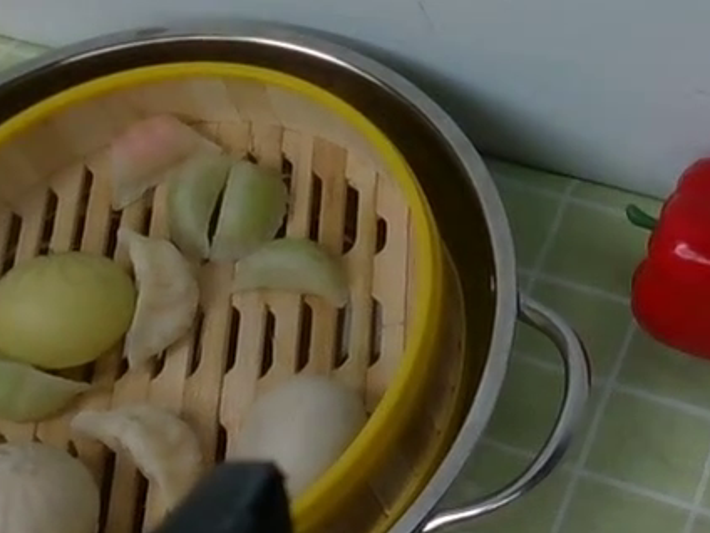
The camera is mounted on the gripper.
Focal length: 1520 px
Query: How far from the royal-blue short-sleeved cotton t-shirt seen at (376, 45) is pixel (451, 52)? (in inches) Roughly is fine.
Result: No royal-blue short-sleeved cotton t-shirt visible
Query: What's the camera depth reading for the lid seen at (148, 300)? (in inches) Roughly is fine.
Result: Lid not visible
Query: If I'm looking through this camera, how far away is pixel (687, 429)? (in inches) Roughly is fine.
Result: 23 in
Query: Locate the pot and estimate the distance from the camera (inches).
Result: (488, 262), 22 in
